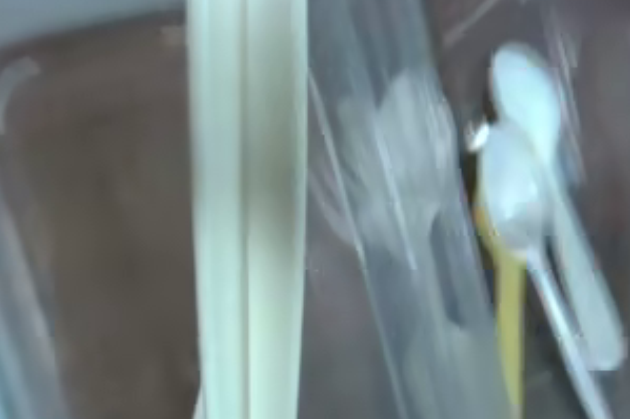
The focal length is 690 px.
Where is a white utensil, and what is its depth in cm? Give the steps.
Position in the image: (525, 97)
Opposite edges: (513, 45), (600, 369)
Span in pixels = sqrt((600 - 513)**2 + (369 - 45)**2) = 335 px
Physical span ~ 16.5 cm
Depth = focal length * physical span / span in pixels = 690 * 16.5 / 335 = 34.0 cm
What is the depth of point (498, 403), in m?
0.332
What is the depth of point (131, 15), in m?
0.295
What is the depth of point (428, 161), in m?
0.320
